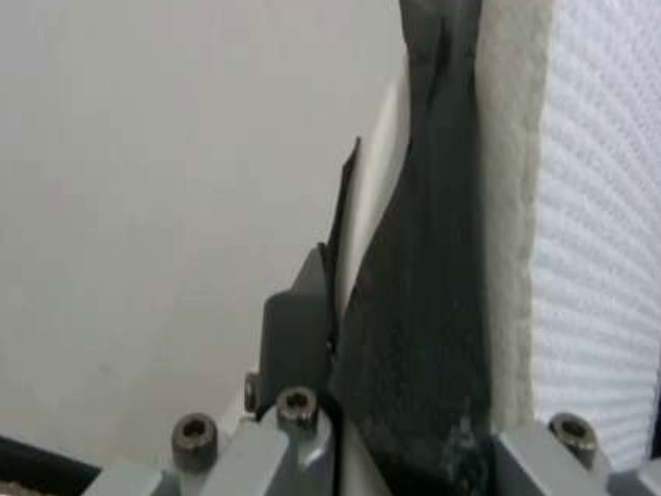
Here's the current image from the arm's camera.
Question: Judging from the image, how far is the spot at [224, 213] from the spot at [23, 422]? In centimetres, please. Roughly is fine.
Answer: About 33 centimetres

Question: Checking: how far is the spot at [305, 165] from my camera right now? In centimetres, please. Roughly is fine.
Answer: About 45 centimetres

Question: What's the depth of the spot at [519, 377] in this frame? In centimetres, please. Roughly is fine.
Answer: About 10 centimetres

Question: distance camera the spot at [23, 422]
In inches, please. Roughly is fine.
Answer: About 23 inches

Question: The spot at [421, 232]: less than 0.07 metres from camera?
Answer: No

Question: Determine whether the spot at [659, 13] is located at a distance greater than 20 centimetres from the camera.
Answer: No

